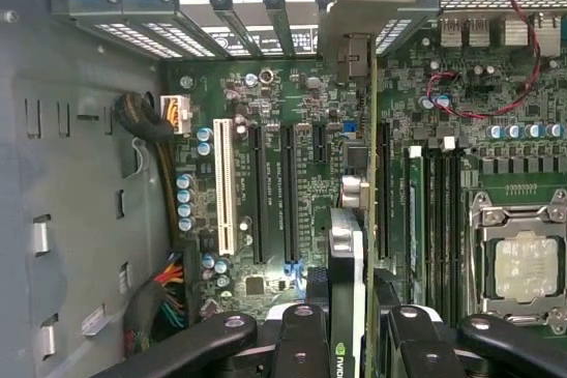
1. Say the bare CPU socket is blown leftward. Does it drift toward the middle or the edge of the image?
The middle
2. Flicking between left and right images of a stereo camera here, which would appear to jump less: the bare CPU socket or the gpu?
The bare CPU socket
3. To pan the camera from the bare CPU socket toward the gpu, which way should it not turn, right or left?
Right
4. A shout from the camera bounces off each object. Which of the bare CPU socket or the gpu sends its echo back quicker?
The gpu
